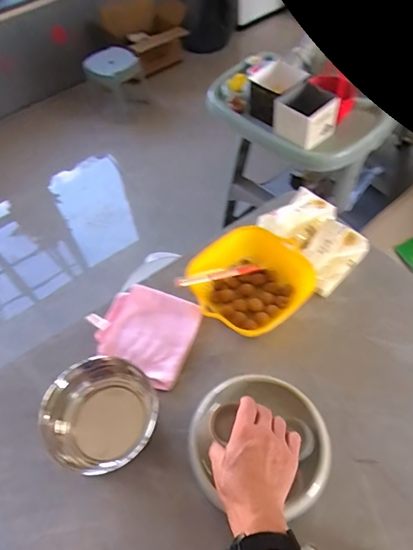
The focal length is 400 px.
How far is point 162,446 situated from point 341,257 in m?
0.446

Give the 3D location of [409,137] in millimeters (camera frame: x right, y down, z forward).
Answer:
(631, -428, 1243)

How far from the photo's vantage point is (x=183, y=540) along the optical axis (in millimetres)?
553

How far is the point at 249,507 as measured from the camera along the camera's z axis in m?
0.423

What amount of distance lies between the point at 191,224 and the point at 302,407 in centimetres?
163.4

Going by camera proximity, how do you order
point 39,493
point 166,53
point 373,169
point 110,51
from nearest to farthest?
1. point 39,493
2. point 373,169
3. point 110,51
4. point 166,53

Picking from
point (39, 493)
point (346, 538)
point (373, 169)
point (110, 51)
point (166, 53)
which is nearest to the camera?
point (346, 538)

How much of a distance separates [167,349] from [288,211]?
35.1cm

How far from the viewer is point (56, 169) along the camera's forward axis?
256.3cm

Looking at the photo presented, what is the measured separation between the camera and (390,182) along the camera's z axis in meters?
1.473

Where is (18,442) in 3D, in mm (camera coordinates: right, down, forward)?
(-287, 255, 608)

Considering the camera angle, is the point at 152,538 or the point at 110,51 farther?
the point at 110,51

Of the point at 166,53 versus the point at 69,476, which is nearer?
the point at 69,476

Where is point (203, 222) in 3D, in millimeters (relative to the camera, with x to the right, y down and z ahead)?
(-17, -279, 2125)

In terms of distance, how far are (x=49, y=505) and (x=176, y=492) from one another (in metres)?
0.182

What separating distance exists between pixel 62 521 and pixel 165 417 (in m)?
0.198

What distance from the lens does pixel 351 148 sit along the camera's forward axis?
3.357 feet

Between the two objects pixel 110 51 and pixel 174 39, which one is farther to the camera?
pixel 174 39

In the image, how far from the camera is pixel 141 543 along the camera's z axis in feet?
1.821

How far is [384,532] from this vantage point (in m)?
0.522

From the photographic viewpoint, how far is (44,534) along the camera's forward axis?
0.558 meters

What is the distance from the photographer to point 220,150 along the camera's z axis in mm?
1922

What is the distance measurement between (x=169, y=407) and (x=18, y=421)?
0.777 ft
